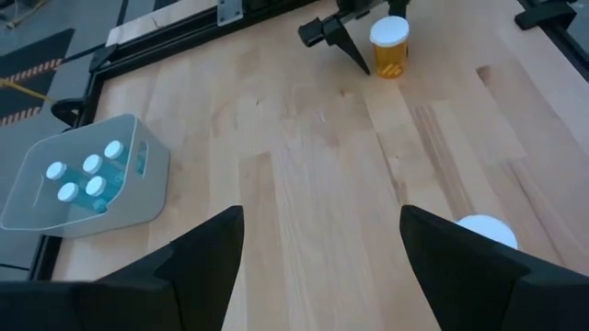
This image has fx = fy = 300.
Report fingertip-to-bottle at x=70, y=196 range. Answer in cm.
42.3 centimeters
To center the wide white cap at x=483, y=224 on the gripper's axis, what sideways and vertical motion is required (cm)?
right 13.6 centimeters, then down 6.6 centimeters
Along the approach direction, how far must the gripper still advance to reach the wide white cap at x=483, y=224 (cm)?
10.8 centimeters
